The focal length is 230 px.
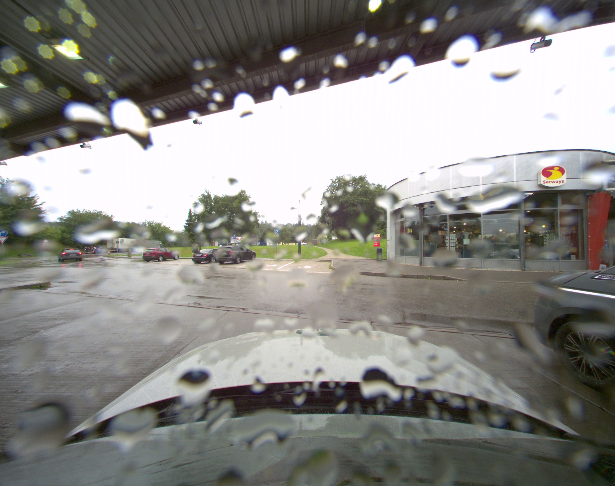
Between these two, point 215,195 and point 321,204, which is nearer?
point 321,204

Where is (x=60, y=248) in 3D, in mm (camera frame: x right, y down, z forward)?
(-54318, 1420, 49805)

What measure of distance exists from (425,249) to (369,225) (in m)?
26.7

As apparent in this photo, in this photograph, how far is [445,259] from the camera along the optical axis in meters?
12.7

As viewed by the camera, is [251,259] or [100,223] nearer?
[251,259]

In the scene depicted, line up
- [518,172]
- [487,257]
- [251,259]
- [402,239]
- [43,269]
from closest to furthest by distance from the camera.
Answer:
1. [518,172]
2. [487,257]
3. [402,239]
4. [251,259]
5. [43,269]

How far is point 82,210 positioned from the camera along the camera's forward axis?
62.2 m

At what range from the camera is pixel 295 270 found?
14264 mm

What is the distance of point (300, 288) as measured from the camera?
26.2 ft

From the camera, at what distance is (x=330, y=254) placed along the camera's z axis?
25.2 m

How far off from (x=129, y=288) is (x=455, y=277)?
12.4m

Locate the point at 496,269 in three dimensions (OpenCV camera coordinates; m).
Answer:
(9.05, 1.34, 11.29)

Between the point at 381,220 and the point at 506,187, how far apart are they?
103ft

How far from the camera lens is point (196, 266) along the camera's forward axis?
18.5 m

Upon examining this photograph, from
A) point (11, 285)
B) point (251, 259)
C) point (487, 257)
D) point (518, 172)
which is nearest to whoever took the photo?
point (11, 285)

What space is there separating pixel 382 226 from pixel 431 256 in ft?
92.8

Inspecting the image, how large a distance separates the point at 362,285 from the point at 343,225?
135 feet

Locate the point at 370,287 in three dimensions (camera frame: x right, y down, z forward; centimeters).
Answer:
(203, 154, 795)

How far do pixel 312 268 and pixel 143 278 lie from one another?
8903 millimetres

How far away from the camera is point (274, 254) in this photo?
28.2 meters

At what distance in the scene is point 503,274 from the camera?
987cm

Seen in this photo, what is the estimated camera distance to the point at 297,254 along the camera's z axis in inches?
1014

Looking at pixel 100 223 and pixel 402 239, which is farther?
pixel 100 223
